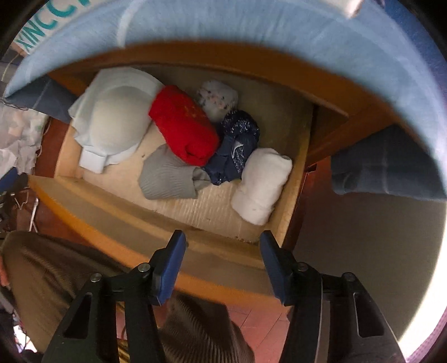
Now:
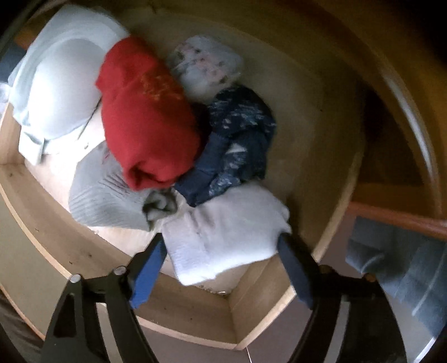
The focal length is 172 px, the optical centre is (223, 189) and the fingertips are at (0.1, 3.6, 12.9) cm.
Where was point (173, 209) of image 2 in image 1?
[209, 180]
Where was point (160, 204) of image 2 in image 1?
[201, 176]
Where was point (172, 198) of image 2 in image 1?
[206, 173]
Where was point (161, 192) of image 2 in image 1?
[200, 167]
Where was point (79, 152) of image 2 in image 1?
[138, 159]
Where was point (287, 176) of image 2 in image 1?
[279, 145]
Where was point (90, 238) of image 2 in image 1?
[149, 214]
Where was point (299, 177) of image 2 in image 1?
[286, 147]
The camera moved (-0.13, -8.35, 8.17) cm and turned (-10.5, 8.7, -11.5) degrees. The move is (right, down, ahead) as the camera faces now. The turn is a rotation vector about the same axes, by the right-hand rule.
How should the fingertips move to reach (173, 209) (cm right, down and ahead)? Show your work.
In image 1: (209, 180)
Lens distortion: small
Without the rotation = (209, 180) rotated by (10.5, -8.7, 11.5) degrees = (187, 142)
Shift in y = 142 − 209 = -67 px
Pixels from centre = 142 − 189 = -47 px
Depth = (focal length × move down − pixels from centre × move ahead) ÷ shift = (172 × (-8.35) − (-47) × 8.17) ÷ (-67) = (-1436.2 − (-383.99)) ÷ (-67) = -1052.21 ÷ (-67) = 15.7 cm
Right of the camera ≈ -4.8 cm
Down from the camera ≈ 1.9 cm
From the fingertips = (right, down, depth) − fingertips = (-4.8, 1.9, 15.7) − (0.1, 3.6, 12.9) = (-4.9, -1.7, 2.8) cm
Between the fingers? no
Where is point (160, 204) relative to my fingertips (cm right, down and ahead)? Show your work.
In image 1: (201, 176)
Lens distortion: small
Without the rotation = (201, 176) rotated by (10.5, -8.7, 11.5) degrees = (179, 136)
Shift in y = 136 − 204 = -68 px
Pixels from centre = 136 − 189 = -53 px
Depth = (focal length × move down − pixels from centre × move ahead) ÷ shift = (172 × (-8.35) − (-53) × 8.17) ÷ (-68) = (-1436.2 − (-433.01)) ÷ (-68) = -1003.19 ÷ (-68) = 14.8 cm
Right of the camera ≈ -5.7 cm
Down from the camera ≈ 1.4 cm
From the fingertips = (right, down, depth) − fingertips = (-5.7, 1.4, 14.8) − (0.1, 3.6, 12.9) = (-5.8, -2.2, 1.9) cm
Between the fingers? no
